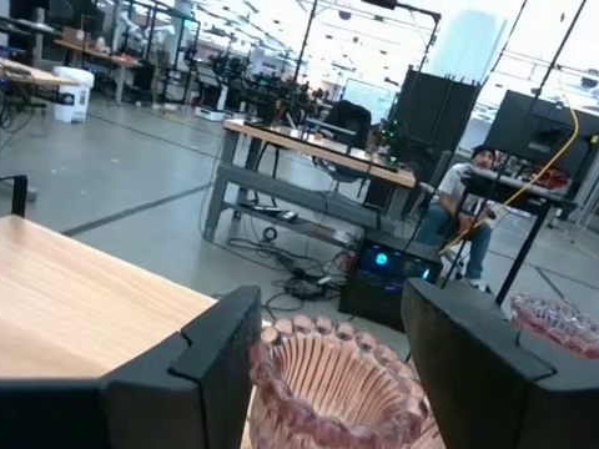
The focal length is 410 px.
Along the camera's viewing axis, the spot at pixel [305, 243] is 10.0 ft out.
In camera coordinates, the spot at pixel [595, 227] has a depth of 17.5 ft.
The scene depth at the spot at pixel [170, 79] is 18.0 ft.
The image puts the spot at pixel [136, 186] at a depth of 10.8 ft.
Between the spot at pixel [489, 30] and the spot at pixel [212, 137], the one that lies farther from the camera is the spot at pixel [212, 137].
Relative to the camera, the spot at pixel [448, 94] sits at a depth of 9.6 ft.
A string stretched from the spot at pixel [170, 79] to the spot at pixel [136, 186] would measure 9.2 ft.
